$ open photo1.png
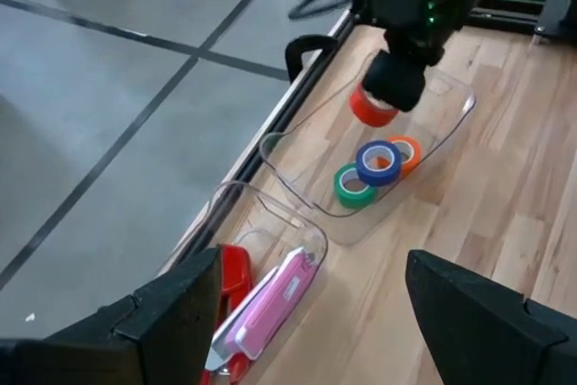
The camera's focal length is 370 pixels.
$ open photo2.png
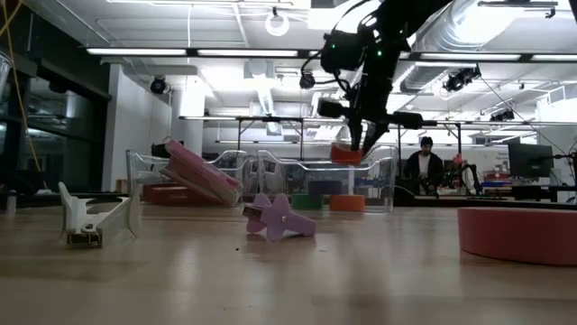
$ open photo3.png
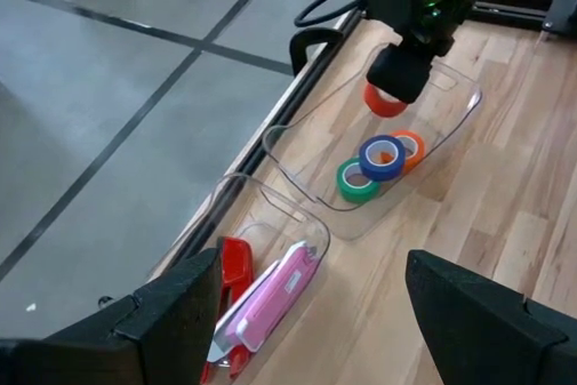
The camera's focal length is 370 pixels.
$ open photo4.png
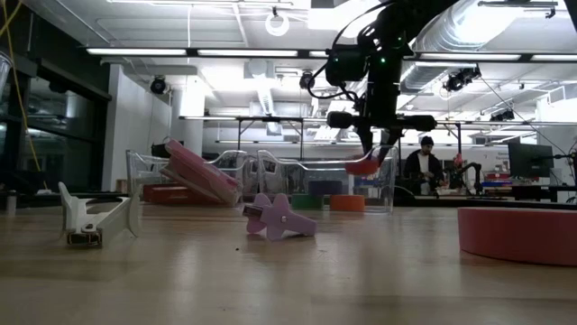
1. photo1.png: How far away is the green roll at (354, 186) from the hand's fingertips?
42.8 cm.
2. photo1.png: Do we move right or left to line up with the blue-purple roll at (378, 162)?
I'd say right.
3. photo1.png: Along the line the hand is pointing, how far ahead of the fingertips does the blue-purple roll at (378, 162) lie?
41.2 cm.
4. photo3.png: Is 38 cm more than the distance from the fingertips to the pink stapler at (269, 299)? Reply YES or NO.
YES
